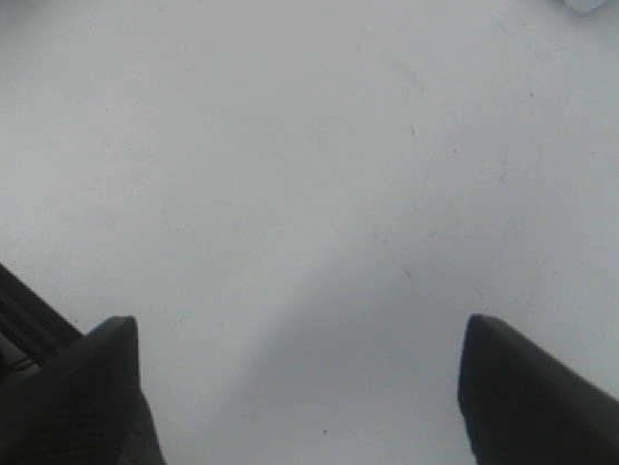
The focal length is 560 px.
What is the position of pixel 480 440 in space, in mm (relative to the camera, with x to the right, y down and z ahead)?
(34, 41, 113)

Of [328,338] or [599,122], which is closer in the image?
[328,338]

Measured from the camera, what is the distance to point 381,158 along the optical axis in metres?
0.33

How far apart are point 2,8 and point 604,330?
0.39 metres

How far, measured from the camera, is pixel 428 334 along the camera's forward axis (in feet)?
1.06

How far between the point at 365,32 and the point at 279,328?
0.585 feet

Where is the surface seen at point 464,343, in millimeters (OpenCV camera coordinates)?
(89, 63, 325)

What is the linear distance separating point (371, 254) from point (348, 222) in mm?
22

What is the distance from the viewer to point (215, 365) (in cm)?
30.6

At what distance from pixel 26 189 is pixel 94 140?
0.04 meters

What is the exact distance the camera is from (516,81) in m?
0.34

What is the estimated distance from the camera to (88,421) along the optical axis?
9.3cm

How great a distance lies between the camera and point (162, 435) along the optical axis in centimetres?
30.1

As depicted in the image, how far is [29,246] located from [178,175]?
0.09m

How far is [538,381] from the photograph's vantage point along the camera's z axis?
0.301 ft

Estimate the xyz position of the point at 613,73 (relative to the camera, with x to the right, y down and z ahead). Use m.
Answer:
(0.189, -0.099, 0.350)

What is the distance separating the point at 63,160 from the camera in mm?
298

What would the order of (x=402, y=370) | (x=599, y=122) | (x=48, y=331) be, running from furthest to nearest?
(x=599, y=122) → (x=402, y=370) → (x=48, y=331)

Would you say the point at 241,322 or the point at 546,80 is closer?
the point at 241,322

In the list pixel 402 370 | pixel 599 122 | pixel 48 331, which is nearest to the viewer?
pixel 48 331

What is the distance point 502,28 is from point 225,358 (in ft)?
0.83

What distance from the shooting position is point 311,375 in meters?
0.31
